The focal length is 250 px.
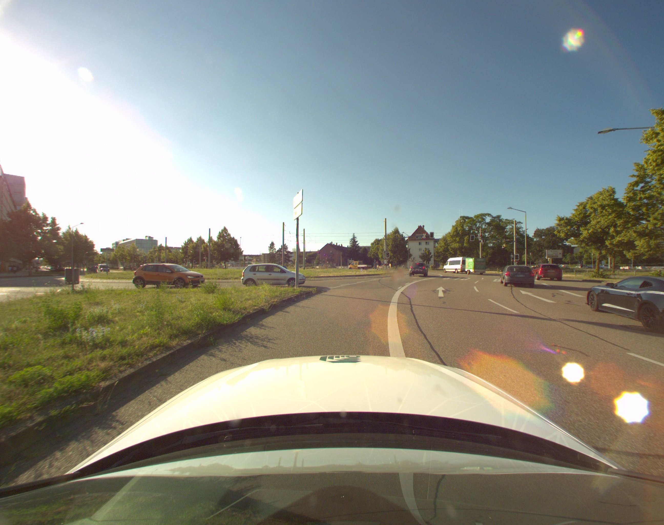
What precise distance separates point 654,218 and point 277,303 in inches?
994

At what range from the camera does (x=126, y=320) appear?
5.23 meters

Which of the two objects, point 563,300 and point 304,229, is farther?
point 304,229

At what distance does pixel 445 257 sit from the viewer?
67995 mm

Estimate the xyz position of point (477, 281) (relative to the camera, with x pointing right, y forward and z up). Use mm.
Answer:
(11879, 20900, -1729)

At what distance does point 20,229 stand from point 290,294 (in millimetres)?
62433

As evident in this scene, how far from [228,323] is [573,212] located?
37179 mm

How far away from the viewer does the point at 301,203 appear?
11.8 m

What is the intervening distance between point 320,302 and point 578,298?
39.4 feet

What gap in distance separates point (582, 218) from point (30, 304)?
40923mm

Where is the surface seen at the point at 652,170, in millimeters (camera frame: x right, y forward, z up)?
(15382, 12086, 4326)

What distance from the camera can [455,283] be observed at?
18.6 metres

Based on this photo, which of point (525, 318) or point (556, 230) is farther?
point (556, 230)

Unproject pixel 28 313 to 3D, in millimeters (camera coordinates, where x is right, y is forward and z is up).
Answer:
(-7279, 5864, -1215)

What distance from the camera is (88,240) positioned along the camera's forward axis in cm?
6835

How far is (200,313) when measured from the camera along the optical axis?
17.8 ft

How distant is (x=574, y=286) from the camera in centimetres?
1767

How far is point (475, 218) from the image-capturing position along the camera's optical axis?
58351 mm

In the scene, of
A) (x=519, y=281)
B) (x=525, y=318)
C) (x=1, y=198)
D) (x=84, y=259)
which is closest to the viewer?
(x=525, y=318)

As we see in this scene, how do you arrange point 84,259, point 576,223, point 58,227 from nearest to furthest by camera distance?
point 576,223
point 58,227
point 84,259

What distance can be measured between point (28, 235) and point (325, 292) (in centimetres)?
5897

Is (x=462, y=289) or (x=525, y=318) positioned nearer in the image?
(x=525, y=318)

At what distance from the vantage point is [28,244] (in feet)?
137
